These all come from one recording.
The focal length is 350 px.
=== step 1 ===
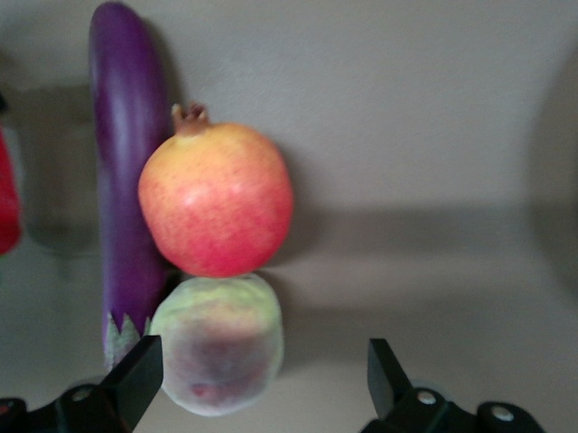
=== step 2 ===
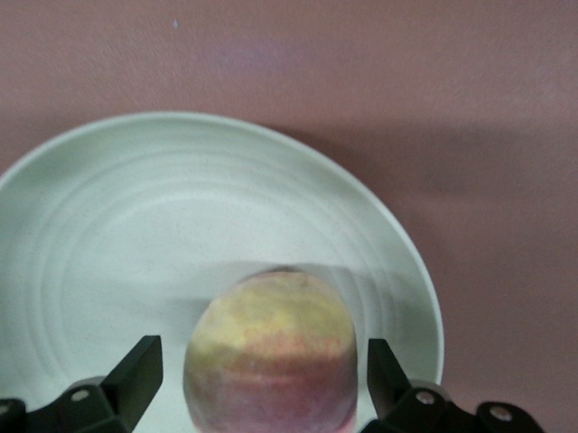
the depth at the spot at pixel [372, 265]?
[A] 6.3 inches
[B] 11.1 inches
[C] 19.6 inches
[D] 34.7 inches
[A] 6.3 inches
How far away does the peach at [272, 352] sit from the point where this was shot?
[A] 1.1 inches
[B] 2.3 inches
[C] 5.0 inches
[C] 5.0 inches
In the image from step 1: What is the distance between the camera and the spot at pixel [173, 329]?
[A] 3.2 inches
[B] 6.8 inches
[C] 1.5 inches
[B] 6.8 inches
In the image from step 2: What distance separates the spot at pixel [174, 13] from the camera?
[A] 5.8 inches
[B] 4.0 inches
[A] 5.8 inches
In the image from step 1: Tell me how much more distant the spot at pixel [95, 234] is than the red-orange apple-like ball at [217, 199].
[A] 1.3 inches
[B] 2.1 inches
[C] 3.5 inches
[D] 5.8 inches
[C] 3.5 inches
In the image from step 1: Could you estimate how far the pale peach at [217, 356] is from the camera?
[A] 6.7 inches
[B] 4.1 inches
[A] 6.7 inches
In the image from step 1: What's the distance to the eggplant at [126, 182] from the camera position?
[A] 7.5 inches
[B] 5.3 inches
[A] 7.5 inches
